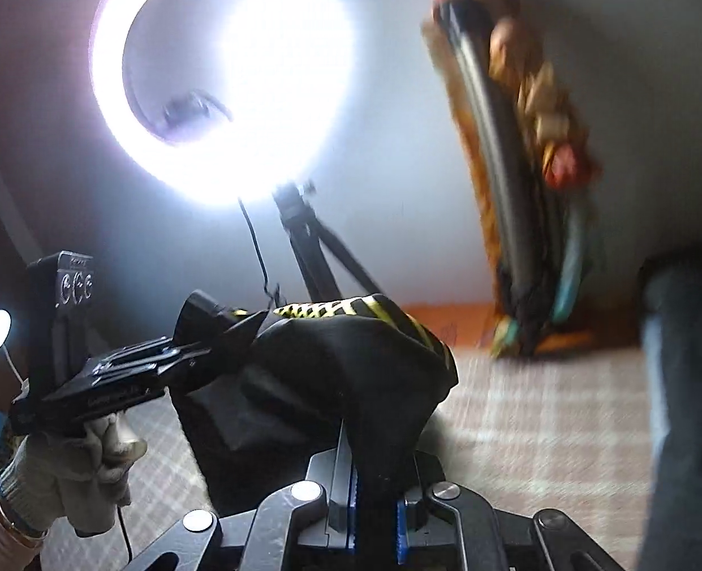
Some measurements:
[request] What is the true 3D distance from the spot at pixel (152, 501) to the spot at pixel (331, 189), in m?
[reply] 0.443
[request] Camera-to-plaid cloth @ (545, 425) range, in m?
[reply] 0.233
